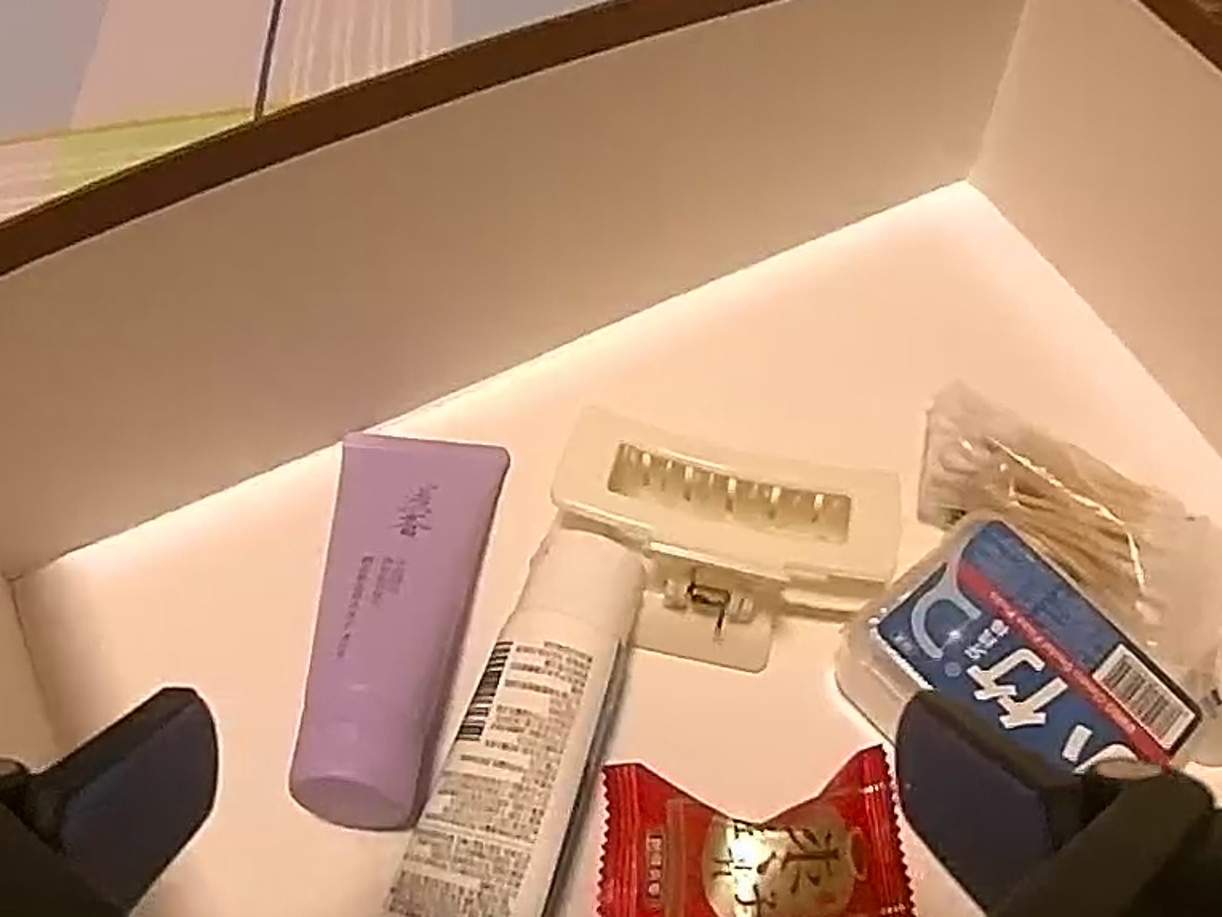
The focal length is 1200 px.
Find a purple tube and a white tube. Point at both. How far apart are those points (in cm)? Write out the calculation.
Purple tube: at (395, 629), depth ≈ 28.0 cm
White tube: at (499, 773), depth ≈ 25.6 cm
Gap in the image plane ≈ 3.8 cm
Depth gap = 28.0 − 25.6 = 2.4 cm
Total distance = √(gap in the image plane² + depth gap²) = √(3.8² + 2.4²) = 4.5 cm
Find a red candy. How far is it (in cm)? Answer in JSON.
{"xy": [755, 877], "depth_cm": 24.0}
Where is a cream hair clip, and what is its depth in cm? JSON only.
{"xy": [731, 522], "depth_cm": 29.1}
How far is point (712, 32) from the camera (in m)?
0.284
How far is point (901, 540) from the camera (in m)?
0.318
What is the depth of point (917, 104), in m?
0.349
